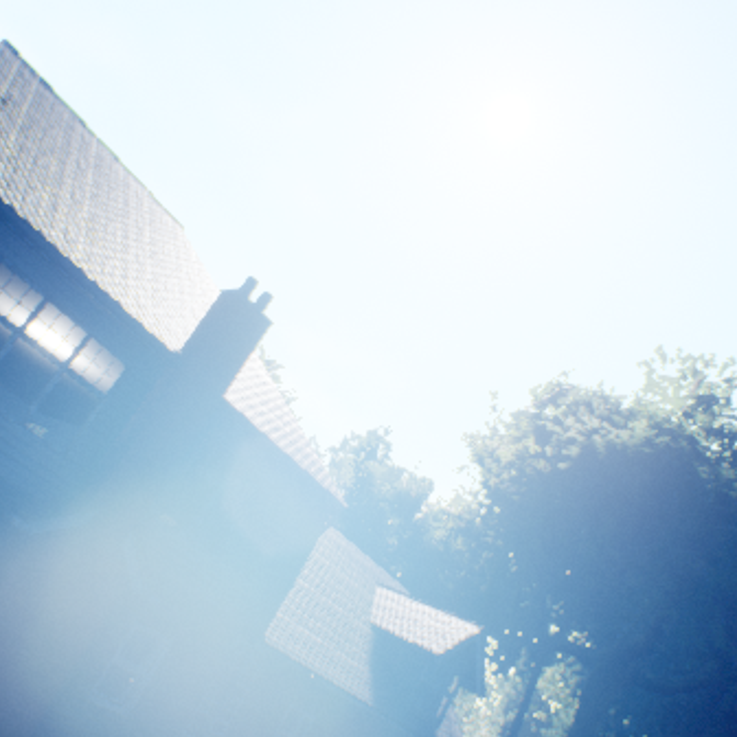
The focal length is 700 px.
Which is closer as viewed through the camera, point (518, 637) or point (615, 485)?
point (615, 485)

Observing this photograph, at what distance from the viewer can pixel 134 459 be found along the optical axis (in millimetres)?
12060

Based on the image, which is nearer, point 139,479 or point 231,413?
point 139,479

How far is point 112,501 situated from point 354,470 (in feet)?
184

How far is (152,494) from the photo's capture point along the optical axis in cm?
1235

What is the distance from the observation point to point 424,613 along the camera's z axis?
21584 mm

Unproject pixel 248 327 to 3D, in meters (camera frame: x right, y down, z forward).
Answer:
(-2.36, -0.73, 13.62)

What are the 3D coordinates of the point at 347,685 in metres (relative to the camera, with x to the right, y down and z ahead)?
(-0.55, 7.98, 17.05)

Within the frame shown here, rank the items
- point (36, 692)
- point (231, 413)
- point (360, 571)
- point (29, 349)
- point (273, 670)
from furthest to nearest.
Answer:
1. point (360, 571)
2. point (29, 349)
3. point (273, 670)
4. point (231, 413)
5. point (36, 692)

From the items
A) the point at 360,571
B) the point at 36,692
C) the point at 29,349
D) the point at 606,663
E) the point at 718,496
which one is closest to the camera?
the point at 36,692

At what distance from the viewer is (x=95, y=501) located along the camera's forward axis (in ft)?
38.0

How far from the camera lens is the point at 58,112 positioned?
1552 cm

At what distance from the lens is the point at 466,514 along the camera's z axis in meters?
56.5

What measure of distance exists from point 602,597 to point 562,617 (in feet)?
15.0

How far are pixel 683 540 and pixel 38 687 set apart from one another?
3429 cm

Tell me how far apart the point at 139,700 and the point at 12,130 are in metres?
10.9

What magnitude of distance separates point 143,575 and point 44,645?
191 centimetres

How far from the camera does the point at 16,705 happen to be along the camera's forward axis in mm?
10816

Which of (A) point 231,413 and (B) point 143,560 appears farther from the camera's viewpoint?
(A) point 231,413

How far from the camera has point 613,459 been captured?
41291mm

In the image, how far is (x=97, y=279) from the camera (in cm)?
1184

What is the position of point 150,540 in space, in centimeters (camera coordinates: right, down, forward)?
(-419, 334, 1303)

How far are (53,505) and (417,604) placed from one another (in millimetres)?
13928
